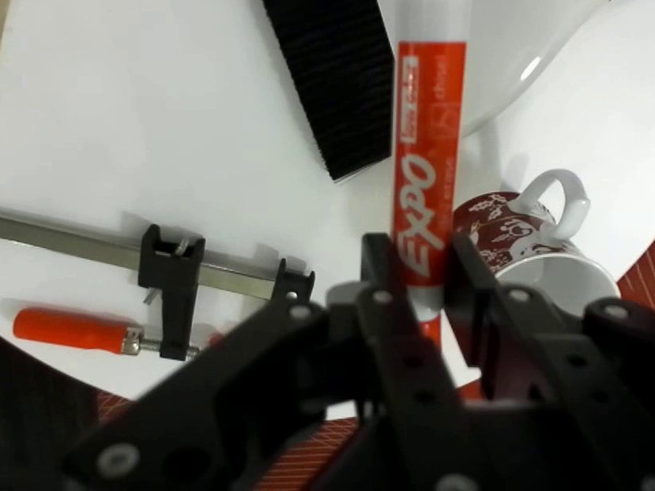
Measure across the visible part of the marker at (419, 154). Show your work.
Physical size ~ 1.6 cm
Endpoints: (394, 153), (458, 157)
Size in pixels = sqrt((458 - 394)**2 + (157 - 153)**2) = 64 px
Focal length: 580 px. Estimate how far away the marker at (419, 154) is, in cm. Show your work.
Depth = focal length * physical size / size in pixels = 580 * 1.6 / 64 = 14.5 cm
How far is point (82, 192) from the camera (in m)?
0.401
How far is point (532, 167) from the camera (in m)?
0.401
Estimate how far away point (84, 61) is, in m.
0.364
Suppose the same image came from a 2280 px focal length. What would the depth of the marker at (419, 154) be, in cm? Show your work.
Depth = focal length * physical size / size in pixels = 2280 * 1.6 / 64 = 57.0 cm
